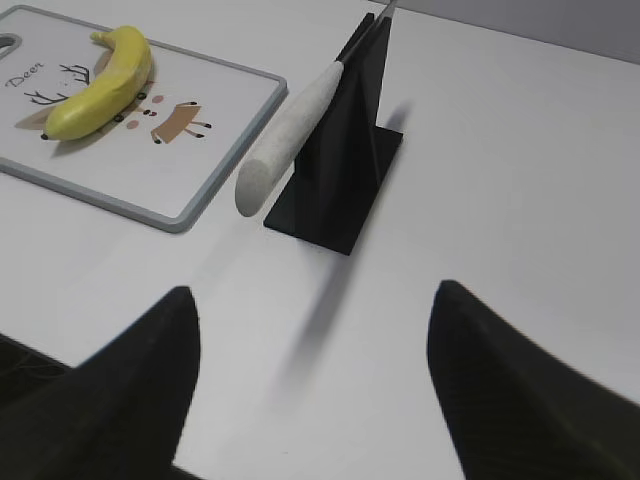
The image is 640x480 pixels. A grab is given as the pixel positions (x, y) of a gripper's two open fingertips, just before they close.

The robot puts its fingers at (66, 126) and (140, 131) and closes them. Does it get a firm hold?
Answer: No

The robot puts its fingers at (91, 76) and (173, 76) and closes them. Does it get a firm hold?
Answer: Yes

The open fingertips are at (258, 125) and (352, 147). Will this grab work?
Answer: Yes

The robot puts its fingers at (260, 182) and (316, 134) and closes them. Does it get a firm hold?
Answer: No

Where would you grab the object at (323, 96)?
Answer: [[262, 128], [361, 123]]

